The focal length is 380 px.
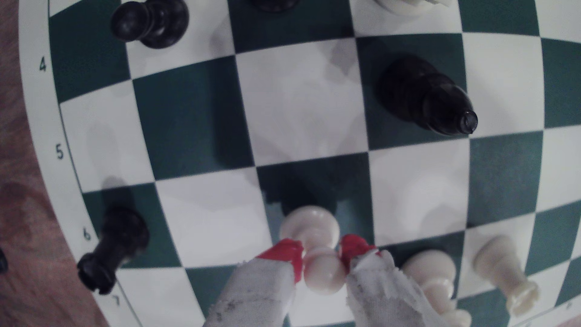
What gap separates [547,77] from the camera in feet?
0.349

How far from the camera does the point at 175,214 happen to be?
0.406 ft

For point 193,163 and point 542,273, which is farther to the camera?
point 542,273

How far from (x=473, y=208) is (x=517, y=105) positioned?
0.138 feet

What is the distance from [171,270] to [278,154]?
0.210ft

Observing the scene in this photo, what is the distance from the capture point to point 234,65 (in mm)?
106

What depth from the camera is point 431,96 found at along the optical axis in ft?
0.259

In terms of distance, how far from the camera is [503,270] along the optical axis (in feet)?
0.385

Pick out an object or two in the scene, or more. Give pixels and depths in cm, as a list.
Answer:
- black bishop (424, 94): 8.2 cm

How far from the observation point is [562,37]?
100 mm

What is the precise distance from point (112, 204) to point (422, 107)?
11.0cm

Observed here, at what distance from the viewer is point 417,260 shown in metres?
0.128

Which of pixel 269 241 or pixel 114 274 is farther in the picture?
pixel 269 241

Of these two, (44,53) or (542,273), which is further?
(542,273)

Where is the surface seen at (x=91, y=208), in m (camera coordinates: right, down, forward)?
(-0.083, 0.015, 0.123)

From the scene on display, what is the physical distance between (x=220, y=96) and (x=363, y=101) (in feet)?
0.142

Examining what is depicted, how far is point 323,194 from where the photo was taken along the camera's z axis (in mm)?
122

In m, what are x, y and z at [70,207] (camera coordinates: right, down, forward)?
(-0.095, 0.015, 0.123)
